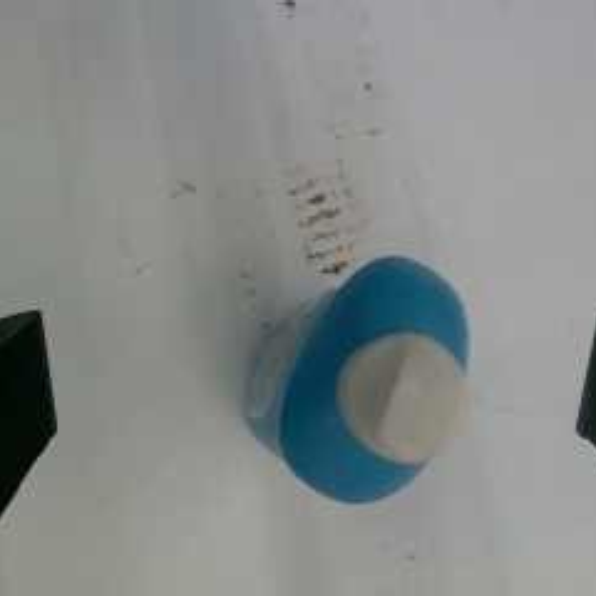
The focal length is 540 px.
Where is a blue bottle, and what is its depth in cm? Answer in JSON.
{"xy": [356, 393], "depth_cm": 13.7}
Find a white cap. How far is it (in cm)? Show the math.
Location: (403, 381)
Endpoints: (371, 448), (426, 339)
Size in pixels = sqrt((426 - 371)**2 + (448 - 339)**2) = 122 px
Real size ~ 3.1 cm
Depth = focal length * real size / size in pixels = 540 * 3.1 / 122 = 13.7 cm
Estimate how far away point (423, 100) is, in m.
0.356
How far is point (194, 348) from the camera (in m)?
0.320
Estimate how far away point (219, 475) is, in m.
0.311
